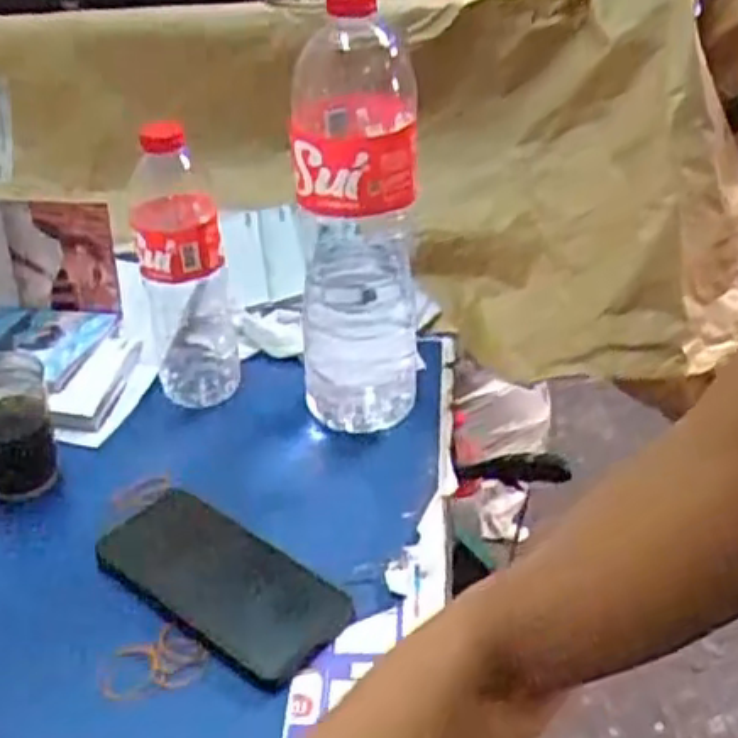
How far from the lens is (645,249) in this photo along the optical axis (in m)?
0.784

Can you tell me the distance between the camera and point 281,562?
0.624 metres

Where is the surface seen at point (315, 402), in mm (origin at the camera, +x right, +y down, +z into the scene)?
(-41, 25, 736)

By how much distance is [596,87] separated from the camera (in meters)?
0.821

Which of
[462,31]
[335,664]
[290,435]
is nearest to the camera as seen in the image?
[335,664]

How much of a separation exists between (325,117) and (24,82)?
383 millimetres

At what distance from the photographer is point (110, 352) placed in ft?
2.621

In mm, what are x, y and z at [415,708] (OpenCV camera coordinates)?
(19, 141, 400)

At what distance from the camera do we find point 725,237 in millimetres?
803

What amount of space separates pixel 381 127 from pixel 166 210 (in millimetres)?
167

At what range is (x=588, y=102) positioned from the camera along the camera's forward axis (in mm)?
825

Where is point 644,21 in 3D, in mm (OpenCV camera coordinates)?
(233, -295, 812)

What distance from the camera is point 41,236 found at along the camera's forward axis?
0.805 meters

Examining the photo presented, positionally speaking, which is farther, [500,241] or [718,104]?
[500,241]

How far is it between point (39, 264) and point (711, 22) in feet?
1.959

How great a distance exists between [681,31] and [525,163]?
0.170 metres

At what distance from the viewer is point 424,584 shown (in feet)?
1.974

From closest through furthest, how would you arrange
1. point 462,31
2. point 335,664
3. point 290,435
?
point 335,664 → point 290,435 → point 462,31

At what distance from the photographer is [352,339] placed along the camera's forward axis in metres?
0.711

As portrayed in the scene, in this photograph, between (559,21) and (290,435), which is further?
(559,21)

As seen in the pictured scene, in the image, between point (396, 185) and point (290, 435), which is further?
point (290, 435)

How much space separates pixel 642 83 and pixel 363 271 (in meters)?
0.305

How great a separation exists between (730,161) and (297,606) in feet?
1.684
